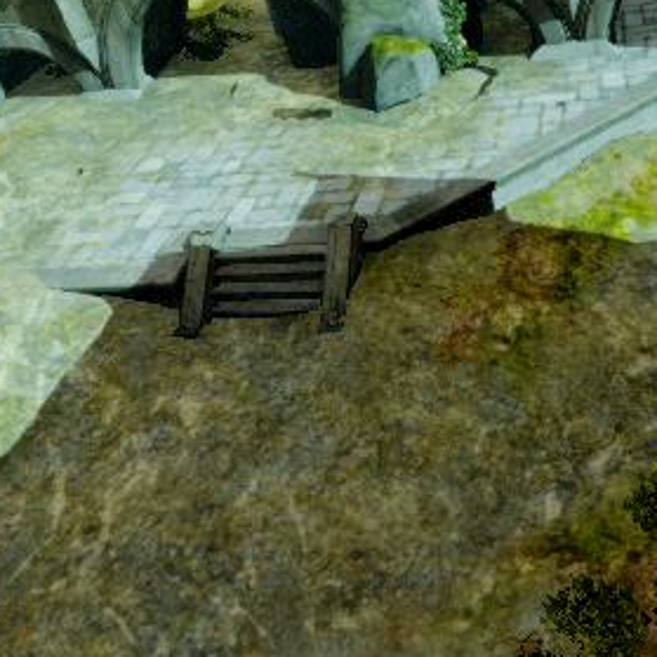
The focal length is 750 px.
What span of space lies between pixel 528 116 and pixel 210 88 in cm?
1066

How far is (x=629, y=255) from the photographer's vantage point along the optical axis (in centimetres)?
1399

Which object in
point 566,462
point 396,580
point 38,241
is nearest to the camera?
point 396,580

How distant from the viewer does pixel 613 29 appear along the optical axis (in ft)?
61.6

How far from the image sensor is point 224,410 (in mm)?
13570

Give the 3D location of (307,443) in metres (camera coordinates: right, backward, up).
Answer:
(-0.24, -12.53, -1.83)

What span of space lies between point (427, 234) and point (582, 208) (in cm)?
342

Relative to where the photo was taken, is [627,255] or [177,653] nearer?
[177,653]

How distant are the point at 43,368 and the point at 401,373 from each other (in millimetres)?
6724

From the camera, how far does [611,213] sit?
15.0m

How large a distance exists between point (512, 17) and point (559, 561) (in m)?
18.1

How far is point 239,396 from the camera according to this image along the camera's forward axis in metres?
13.7

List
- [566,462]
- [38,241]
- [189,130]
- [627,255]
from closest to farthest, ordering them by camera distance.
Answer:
[566,462] < [627,255] < [38,241] < [189,130]

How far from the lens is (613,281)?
13.6 meters

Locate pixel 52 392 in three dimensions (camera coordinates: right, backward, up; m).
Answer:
(-4.78, -14.74, -1.09)

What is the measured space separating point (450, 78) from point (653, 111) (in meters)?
5.41

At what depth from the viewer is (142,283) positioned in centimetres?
1572

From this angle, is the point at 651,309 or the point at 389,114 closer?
the point at 651,309

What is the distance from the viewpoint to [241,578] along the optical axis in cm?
1126

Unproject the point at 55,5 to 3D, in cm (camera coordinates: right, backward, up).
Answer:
(-776, -2335, 954)

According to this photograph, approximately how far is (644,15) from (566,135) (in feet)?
24.4

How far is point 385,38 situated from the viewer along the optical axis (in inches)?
740

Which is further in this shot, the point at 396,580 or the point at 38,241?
the point at 38,241
